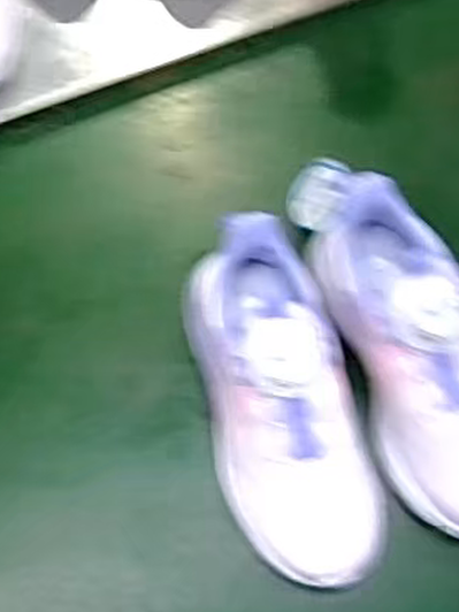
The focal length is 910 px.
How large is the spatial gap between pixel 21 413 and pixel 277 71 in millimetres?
313

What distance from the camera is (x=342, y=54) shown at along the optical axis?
69.0 centimetres

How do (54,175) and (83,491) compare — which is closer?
(83,491)

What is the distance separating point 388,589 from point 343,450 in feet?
0.307

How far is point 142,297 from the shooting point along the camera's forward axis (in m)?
0.623

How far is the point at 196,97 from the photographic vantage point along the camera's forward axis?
673 mm

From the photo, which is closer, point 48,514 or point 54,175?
point 48,514

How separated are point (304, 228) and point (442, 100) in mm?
150

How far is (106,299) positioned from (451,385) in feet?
0.781

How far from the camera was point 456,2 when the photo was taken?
724mm

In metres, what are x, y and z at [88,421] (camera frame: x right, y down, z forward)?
(-0.095, 0.078, 0.607)

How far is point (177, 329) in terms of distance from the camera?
61.2 centimetres

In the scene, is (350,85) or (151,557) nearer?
(151,557)

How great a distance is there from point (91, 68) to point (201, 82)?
8.3cm

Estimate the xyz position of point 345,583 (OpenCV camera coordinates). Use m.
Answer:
(0.069, 0.166, 0.549)

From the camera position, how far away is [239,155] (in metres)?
0.660

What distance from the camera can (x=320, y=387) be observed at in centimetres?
52.8

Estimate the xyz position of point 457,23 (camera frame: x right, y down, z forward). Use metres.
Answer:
(0.177, -0.220, 0.712)

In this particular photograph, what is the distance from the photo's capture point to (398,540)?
581mm

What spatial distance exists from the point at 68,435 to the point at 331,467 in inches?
6.98

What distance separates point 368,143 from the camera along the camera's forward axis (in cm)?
66.8
